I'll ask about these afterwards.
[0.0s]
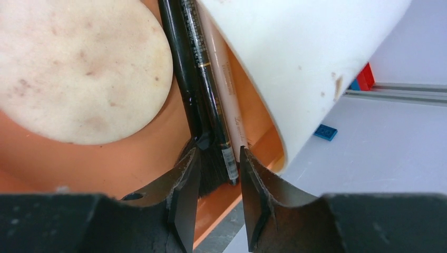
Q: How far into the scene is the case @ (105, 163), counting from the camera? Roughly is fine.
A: Approximately 15 cm
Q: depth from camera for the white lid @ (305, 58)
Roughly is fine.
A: Approximately 11 cm
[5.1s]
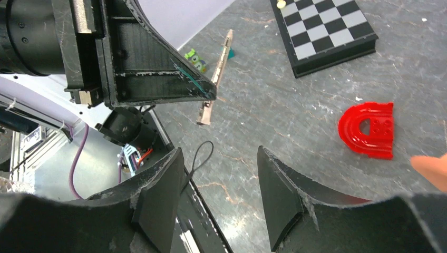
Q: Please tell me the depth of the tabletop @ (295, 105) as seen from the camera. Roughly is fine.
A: Approximately 47 cm
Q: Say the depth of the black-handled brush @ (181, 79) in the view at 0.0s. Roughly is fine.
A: Approximately 14 cm
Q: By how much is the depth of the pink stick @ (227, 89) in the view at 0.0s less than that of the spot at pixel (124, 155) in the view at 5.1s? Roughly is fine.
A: 46 cm
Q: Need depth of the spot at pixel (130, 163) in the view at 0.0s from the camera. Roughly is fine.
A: Approximately 15 cm
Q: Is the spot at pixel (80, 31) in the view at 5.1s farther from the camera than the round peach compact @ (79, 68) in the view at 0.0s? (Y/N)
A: Y
